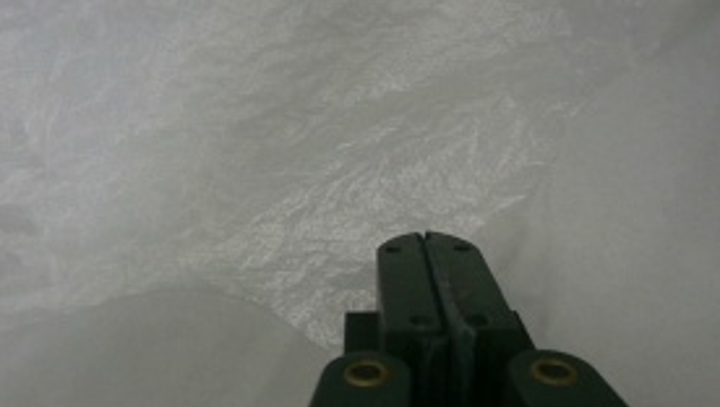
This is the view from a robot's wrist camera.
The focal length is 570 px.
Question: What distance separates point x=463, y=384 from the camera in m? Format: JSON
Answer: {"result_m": 0.074}

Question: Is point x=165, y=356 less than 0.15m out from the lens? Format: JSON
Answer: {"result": true}

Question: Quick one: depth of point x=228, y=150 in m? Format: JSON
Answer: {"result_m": 0.139}

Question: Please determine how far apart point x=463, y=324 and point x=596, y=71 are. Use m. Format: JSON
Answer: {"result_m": 0.083}

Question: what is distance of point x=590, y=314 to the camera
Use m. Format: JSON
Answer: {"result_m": 0.106}

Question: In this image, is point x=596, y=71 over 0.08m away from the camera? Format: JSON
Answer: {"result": true}

